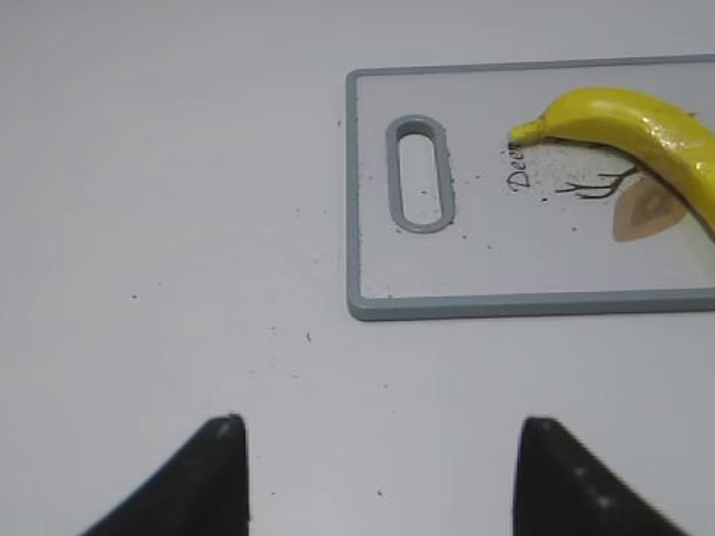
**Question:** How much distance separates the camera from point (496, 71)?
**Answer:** 21.8 inches

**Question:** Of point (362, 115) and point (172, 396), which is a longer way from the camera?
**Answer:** point (362, 115)

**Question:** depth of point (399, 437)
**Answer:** 14.6 inches

